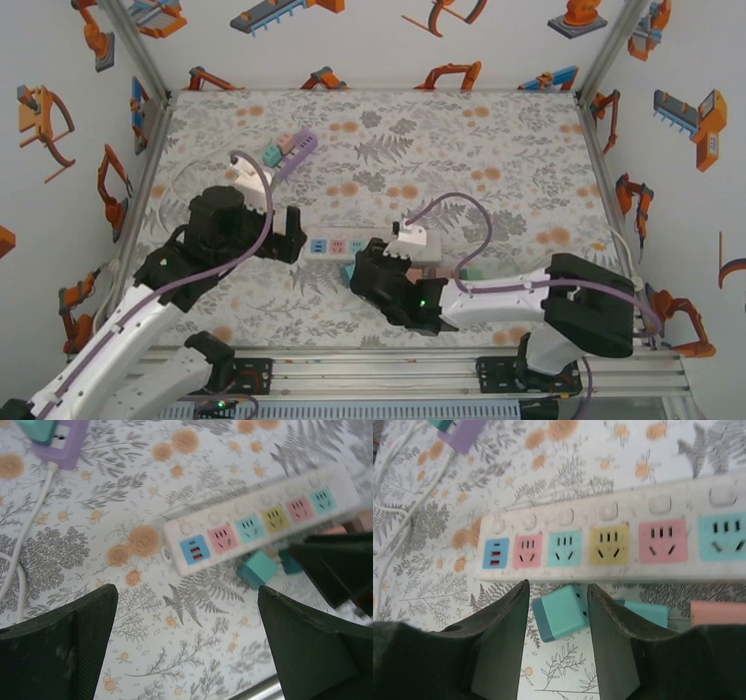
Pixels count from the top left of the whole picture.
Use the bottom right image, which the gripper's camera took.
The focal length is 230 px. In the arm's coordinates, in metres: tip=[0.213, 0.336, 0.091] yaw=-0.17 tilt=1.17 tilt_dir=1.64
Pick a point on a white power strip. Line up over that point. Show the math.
White power strip: at (606, 513)
Going straight down, the gripper lands at: (600, 597)
Error right in the image ≈ 0.018 m
Error up in the image ≈ 0.070 m
Image right, in the arm's axes = (cos(yaw), sin(yaw)) = (cos(-0.17), sin(-0.17)) = (0.986, -0.169)
Image up, in the arm's axes = (-sin(yaw), cos(yaw)) = (0.169, 0.986)
Move = error right × image right + error up × image up = 0.018 × (0.986, -0.169) + 0.070 × (0.169, 0.986) = (0.030, 0.066) m
Target = tip + move = (0.213, 0.336) + (0.030, 0.066) = (0.243, 0.402) m
Length of the move = √(0.030² + 0.066²) = 0.072 m
Lined up already (within 0.02 m)? 0.072 ≥ 0.02, so no
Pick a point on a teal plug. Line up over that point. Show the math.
Teal plug: at (560, 618)
Going straight down, the gripper lands at: (600, 597)
Error right in the image ≈ -0.028 m
Error up in the image ≈ -0.020 m
Image right, in the arm's axes = (cos(yaw), sin(yaw)) = (cos(-0.17), sin(-0.17)) = (0.986, -0.169)
Image up, in the arm's axes = (-sin(yaw), cos(yaw)) = (0.169, 0.986)
Move = error right × image right + error up × image up = -0.028 × (0.986, -0.169) + (-0.020) × (0.169, 0.986) = (-0.031, -0.015) m
Target = tip + move = (0.213, 0.336) + (-0.031, -0.015) = (0.182, 0.321) m
Length of the move = √((-0.031)² + (-0.015)²) = 0.034 m
Lined up already (within 0.02 m)? 0.034 ≥ 0.02, so no
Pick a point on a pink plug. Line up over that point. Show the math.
Pink plug: at (717, 612)
Going straight down, the gripper lands at: (600, 597)
Error right in the image ≈ 0.090 m
Error up in the image ≈ -0.015 m
Image right, in the arm's axes = (cos(yaw), sin(yaw)) = (cos(-0.17), sin(-0.17)) = (0.986, -0.169)
Image up, in the arm's axes = (-sin(yaw), cos(yaw)) = (0.169, 0.986)
Move = error right × image right + error up × image up = 0.090 × (0.986, -0.169) + (-0.015) × (0.169, 0.986) = (0.086, -0.030) m
Target = tip + move = (0.213, 0.336) + (0.086, -0.030) = (0.299, 0.306) m
Length of the move = √(0.086² + (-0.030)²) = 0.091 m
Lined up already (within 0.02 m)? 0.091 ≥ 0.02, so no
